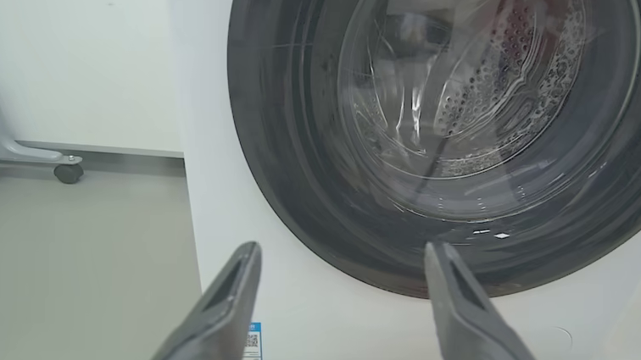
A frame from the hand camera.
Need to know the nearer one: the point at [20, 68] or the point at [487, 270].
The point at [487, 270].
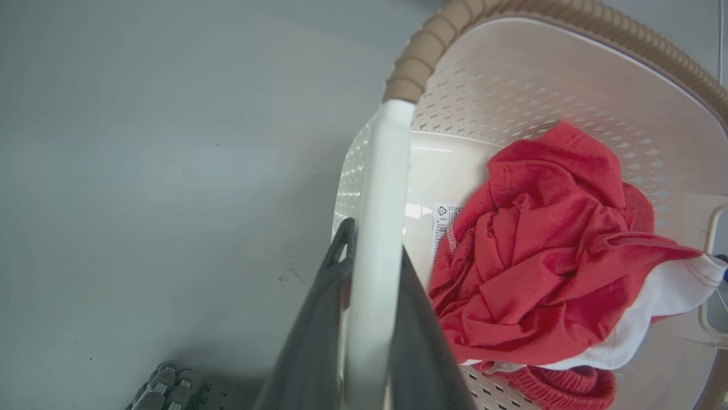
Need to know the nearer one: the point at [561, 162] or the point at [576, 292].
The point at [576, 292].
